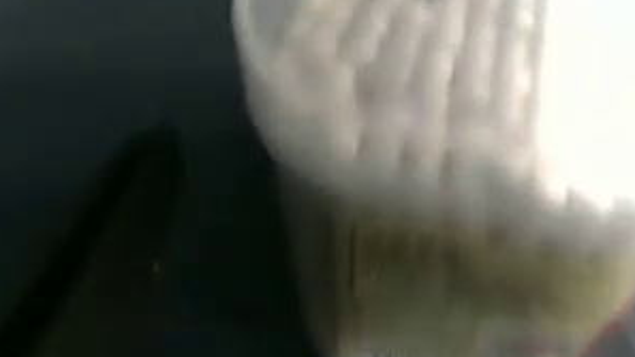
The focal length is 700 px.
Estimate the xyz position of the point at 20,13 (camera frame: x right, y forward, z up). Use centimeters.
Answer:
(-8.5, 21.5, 4.8)

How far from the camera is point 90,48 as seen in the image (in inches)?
7.97

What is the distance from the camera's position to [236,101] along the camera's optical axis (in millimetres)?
183

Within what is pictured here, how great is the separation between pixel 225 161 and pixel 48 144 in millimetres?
46

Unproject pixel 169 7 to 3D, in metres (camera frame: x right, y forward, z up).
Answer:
(-0.042, 0.207, 0.049)

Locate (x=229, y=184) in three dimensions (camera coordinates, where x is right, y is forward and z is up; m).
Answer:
(-0.020, 0.169, -0.002)

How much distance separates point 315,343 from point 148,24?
110 millimetres

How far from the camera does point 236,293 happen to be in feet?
0.500

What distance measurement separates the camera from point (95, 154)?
17.9cm

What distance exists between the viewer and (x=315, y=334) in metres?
0.136

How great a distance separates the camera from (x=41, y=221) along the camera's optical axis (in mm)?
171

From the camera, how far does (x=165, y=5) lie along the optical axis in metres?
0.208

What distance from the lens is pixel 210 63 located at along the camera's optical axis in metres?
0.193

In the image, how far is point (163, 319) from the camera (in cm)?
15.0
